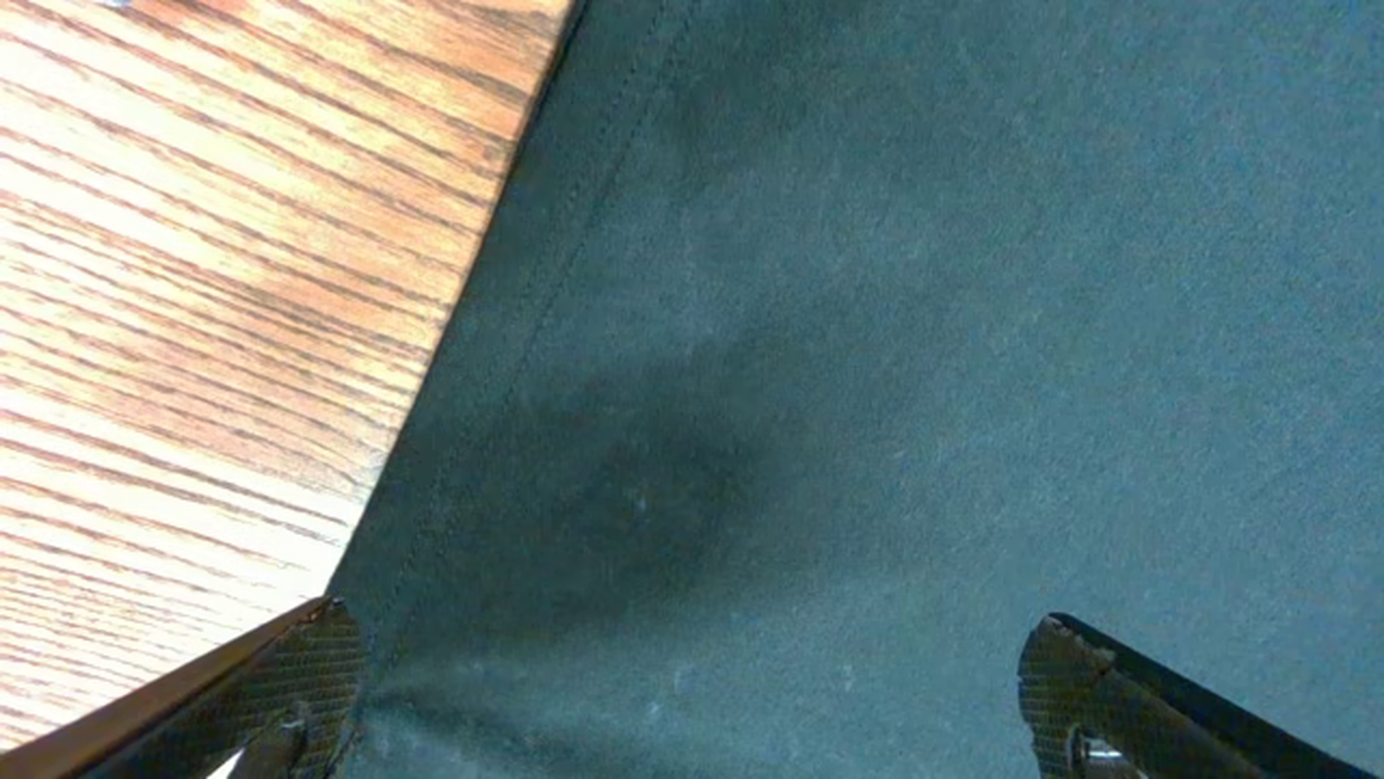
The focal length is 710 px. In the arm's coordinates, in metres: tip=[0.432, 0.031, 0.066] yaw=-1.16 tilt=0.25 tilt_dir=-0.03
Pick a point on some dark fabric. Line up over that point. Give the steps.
Dark fabric: pixel (905, 377)
Going straight down, the gripper lands at: (658, 463)
Error right in the picture ~ 0.059 m
Error up in the picture ~ 0.020 m
Picture right, in the arm's axes = (cos(yaw), sin(yaw)) = (cos(-1.16), sin(-1.16)) = (0.399, -0.917)
Picture up, in the arm's axes = (-sin(yaw), cos(yaw)) = (0.917, 0.399)
Move = error right * picture right + error up * picture up = 0.059 * (0.399, -0.917) + 0.020 * (0.917, 0.399) = (0.042, -0.046) m
New position = tip + move = (0.432, 0.031) + (0.042, -0.046) = (0.474, -0.015) m
Length of the move = sqrt(0.042**2 + (-0.046)**2) = 0.062 m
Lined up before the move (within 0.02 m)? 0.062 >= 0.02, so no
